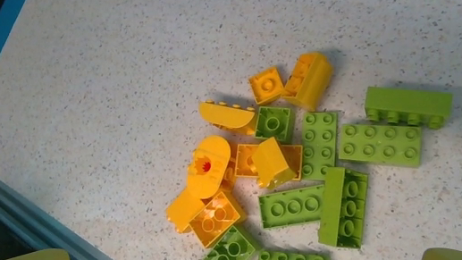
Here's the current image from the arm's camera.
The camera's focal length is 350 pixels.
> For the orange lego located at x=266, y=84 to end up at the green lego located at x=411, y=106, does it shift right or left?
right
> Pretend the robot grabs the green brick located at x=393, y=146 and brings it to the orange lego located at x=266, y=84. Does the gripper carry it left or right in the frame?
left
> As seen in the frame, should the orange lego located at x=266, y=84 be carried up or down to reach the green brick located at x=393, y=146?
down
